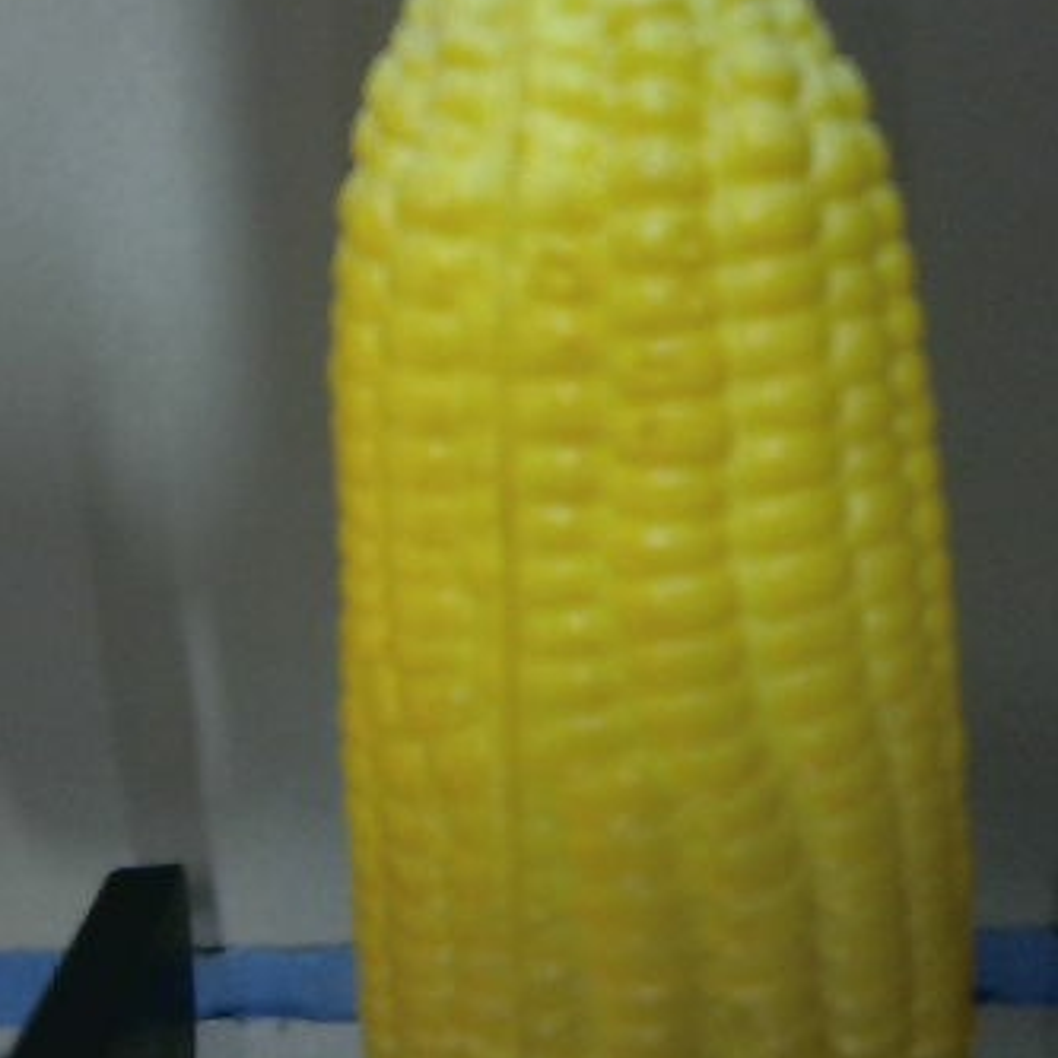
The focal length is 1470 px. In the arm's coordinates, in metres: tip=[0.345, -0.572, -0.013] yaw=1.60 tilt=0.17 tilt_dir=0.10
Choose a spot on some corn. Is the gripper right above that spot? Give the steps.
Corn: at (656, 738)
Where the gripper would land: (628, 890)
Offset right in the image ≈ -0.003 m
Offset up in the image ≈ 0.048 m
Image right, in the arm's axes = (cos(yaw), sin(yaw)) = (cos(1.60), sin(1.60)) = (-0.029, 1.000)
Image up, in the arm's axes = (-sin(yaw), cos(yaw)) = (-1.000, -0.029)
Move = offset right × image right + offset up × image up = -0.003 × (-0.029, 1.000) + 0.048 × (-1.000, -0.029) = (-0.048, -0.004) m
Goal = tip + move = (0.345, -0.572) + (-0.048, -0.004) = (0.297, -0.576) m
Distance to move = √((-0.048)² + (-0.004)²) = 0.048 m
Lined up (within 0.02 m)? 0.048 ≥ 0.02, so no
